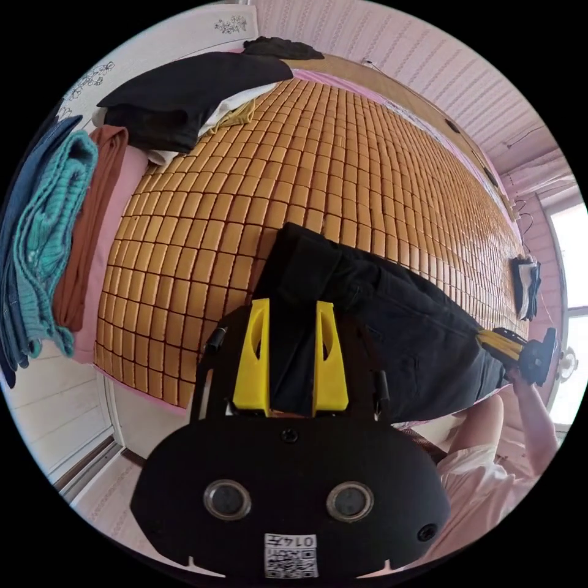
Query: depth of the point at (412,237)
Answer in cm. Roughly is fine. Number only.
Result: 26
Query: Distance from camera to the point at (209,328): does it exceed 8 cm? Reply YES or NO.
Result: YES
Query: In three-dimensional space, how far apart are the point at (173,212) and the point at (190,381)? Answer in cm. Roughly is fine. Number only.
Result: 24
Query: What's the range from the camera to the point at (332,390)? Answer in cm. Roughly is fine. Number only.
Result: 7
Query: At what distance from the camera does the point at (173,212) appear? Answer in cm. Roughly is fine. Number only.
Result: 19
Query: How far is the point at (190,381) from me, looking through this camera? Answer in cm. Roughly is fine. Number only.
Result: 18
